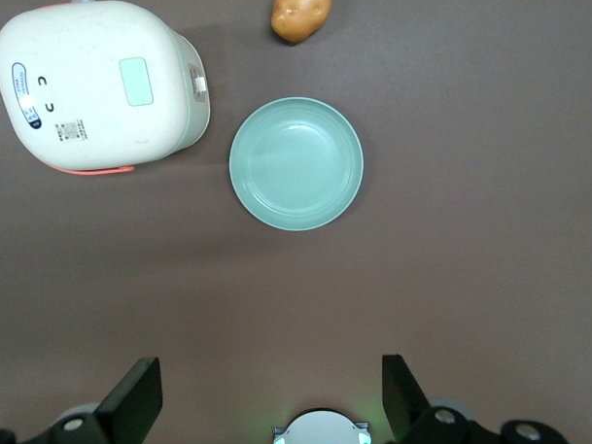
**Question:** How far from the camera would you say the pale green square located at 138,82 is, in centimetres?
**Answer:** 37.1 centimetres

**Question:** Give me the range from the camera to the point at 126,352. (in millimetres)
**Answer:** 680 millimetres

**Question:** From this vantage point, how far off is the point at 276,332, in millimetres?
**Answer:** 661 millimetres

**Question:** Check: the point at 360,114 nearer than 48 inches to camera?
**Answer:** yes

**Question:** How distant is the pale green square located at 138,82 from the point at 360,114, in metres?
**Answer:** 0.311 metres

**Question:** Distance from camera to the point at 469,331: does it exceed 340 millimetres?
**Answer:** yes

